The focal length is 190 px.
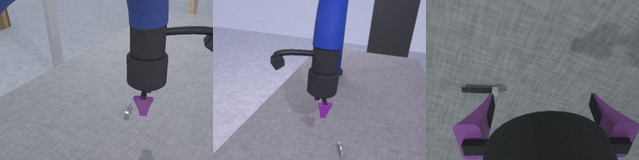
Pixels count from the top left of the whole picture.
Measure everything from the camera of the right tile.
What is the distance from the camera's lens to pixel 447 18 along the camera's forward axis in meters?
0.199

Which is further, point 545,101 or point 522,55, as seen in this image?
point 545,101

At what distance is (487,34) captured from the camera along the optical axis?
0.211 m

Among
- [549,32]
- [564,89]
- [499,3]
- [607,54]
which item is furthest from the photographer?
[564,89]

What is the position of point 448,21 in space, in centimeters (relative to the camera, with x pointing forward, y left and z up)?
(20.0, 8.9, 6.2)

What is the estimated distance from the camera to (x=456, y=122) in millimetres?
280

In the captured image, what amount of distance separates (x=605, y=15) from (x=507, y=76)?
0.442ft

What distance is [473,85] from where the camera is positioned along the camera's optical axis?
247mm

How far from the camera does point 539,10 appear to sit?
20.0cm

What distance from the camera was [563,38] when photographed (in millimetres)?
219

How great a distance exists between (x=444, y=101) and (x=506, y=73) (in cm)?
9.8

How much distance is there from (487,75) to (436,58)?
0.062 metres

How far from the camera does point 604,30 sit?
0.217 metres

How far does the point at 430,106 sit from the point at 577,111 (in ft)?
0.694

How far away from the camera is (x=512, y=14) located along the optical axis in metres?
0.201

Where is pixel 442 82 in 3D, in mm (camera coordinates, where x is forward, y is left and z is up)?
(241, 116, -3)

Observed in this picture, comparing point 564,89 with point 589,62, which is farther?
point 564,89

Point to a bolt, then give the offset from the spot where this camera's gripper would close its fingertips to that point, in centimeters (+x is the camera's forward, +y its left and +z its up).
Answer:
(481, 90), offset (8.5, 7.4, 0.3)
